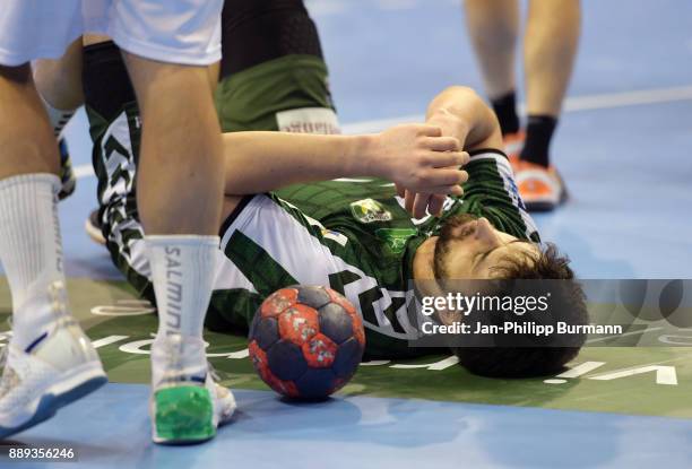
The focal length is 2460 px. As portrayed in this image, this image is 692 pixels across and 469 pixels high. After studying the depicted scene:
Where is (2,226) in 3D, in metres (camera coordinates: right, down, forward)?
(-0.62, -0.01, 4.43)

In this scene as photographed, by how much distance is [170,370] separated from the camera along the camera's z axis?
180 inches

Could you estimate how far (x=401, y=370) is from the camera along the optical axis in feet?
19.5

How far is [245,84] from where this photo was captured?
841cm

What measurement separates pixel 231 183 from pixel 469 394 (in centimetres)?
81

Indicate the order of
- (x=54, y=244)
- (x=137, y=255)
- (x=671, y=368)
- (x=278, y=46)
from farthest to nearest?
(x=278, y=46) → (x=137, y=255) → (x=671, y=368) → (x=54, y=244)

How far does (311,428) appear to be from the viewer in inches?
197

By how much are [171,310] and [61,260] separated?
0.22 meters

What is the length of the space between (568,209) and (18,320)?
575 cm

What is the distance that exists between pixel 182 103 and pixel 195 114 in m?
0.04

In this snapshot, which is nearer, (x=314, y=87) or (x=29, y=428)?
(x=29, y=428)

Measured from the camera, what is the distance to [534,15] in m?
10.4

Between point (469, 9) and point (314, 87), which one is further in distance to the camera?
point (469, 9)

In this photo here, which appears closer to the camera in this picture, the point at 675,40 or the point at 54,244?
the point at 54,244

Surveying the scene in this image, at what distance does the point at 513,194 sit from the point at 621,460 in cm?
228

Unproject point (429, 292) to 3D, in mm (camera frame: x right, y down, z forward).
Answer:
(200, 139, 5922)

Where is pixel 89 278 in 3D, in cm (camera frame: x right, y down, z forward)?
(-84, 15, 812)

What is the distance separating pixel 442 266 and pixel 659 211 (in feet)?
12.8

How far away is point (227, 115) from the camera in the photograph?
843cm

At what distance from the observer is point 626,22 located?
1883 cm

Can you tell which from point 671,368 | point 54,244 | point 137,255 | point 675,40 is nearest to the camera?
point 54,244

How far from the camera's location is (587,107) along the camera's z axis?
14.0m

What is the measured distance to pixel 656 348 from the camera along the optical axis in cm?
627
